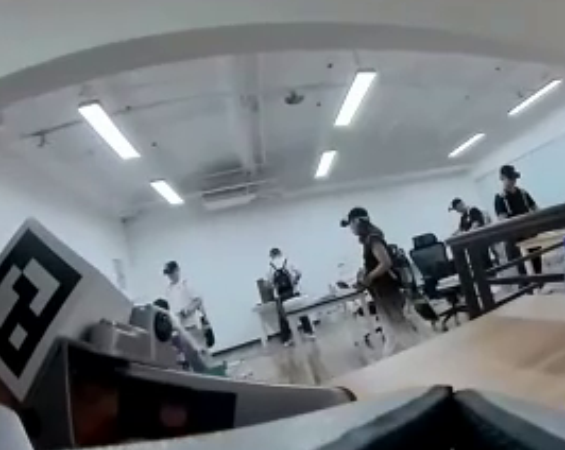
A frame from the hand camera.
How far are the surface at x=200, y=24 and the surface at x=540, y=7 from each other?
[A] 150 centimetres
[B] 239 centimetres
[B] 239 centimetres
Depth of the surface at x=200, y=24 from the viewer?
[A] 267 centimetres
[B] 831 centimetres
[C] 471 centimetres
[D] 151 centimetres
[D] 151 centimetres
What depth would a depth sensor at the camera report for the surface at x=540, y=7?
[A] 778 centimetres
[B] 165 centimetres
[C] 277 centimetres
[D] 464 centimetres
[B] 165 centimetres
